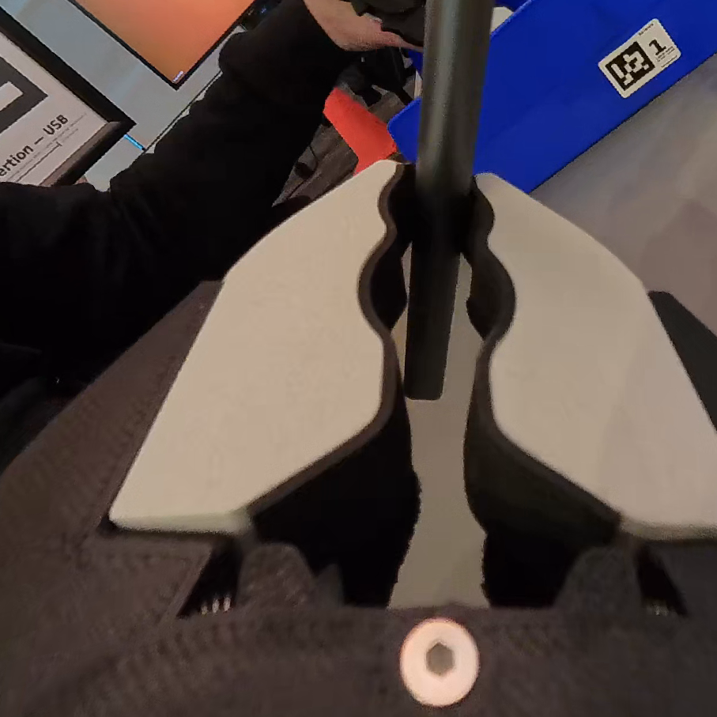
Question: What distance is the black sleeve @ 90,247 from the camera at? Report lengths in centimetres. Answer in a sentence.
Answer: Measured from the camera, the black sleeve @ 90,247 is 50.5 cm away.

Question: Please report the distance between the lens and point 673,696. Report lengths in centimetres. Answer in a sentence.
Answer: In camera coordinates, point 673,696 has a depth of 5.2 cm.

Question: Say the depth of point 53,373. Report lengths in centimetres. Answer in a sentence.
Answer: From the viewpoint of this photo, point 53,373 is 45.2 cm away.

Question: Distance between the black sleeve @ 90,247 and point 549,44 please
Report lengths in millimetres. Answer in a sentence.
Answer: A straight line from the black sleeve @ 90,247 to point 549,44 would be 369 mm long.

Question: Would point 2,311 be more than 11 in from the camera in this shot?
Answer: Yes

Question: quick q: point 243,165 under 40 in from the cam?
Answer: Yes

